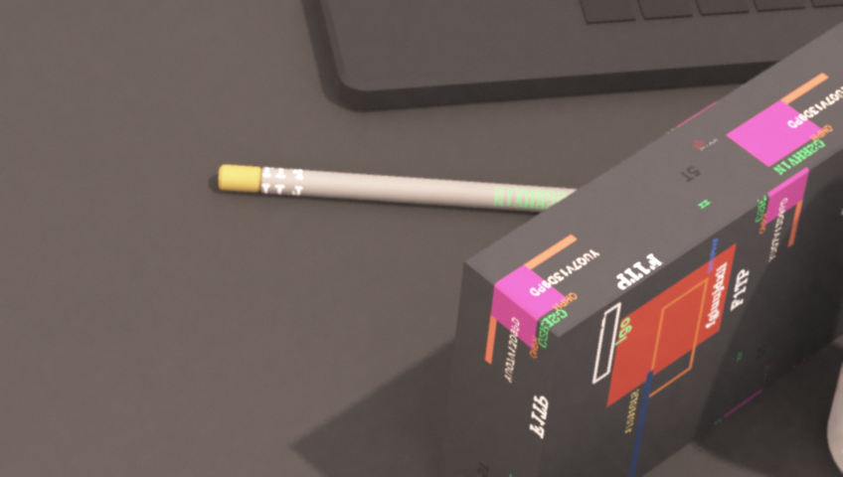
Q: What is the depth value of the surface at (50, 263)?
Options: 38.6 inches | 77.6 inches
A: 38.6 inches
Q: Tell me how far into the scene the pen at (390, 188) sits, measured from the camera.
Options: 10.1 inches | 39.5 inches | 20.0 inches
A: 39.5 inches
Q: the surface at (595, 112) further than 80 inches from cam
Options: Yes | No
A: No
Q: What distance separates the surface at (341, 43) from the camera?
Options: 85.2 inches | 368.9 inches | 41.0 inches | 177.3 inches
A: 41.0 inches
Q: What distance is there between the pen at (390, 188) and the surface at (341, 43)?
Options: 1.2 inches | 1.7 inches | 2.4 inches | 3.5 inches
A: 2.4 inches
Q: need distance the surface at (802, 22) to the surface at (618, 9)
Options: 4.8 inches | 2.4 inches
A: 2.4 inches
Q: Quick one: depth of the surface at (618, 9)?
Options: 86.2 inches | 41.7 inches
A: 41.7 inches
